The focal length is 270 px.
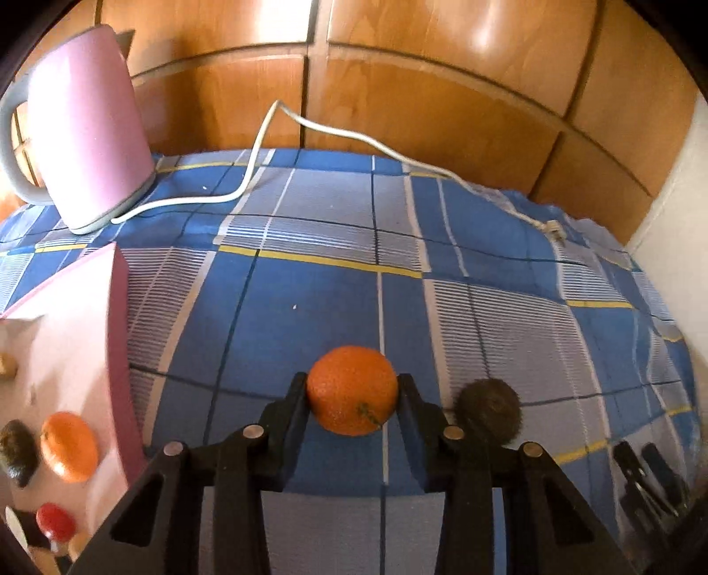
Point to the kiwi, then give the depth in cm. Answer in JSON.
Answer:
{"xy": [488, 409], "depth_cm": 13.1}

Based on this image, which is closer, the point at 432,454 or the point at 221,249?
the point at 432,454

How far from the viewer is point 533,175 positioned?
0.345 meters

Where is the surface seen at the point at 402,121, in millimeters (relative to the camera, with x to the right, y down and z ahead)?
(70, -257, 305)

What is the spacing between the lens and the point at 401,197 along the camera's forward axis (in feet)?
0.914

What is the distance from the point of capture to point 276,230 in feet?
0.718

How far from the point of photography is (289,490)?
111 mm

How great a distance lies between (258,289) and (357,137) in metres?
0.227

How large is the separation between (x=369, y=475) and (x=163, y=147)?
1.669 feet

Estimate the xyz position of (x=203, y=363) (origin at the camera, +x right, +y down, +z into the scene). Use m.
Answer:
(-0.088, 0.033, 0.142)

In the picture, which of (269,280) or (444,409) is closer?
(444,409)

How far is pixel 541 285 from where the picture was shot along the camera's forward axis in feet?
0.780

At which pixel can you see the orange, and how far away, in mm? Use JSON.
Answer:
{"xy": [352, 389], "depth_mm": 96}

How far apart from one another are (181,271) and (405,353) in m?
0.175

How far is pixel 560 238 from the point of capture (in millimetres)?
280

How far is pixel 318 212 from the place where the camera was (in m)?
0.242

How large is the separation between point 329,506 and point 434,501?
0.186 ft

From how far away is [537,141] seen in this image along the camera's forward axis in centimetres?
29.3

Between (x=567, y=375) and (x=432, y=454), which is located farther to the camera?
(x=567, y=375)
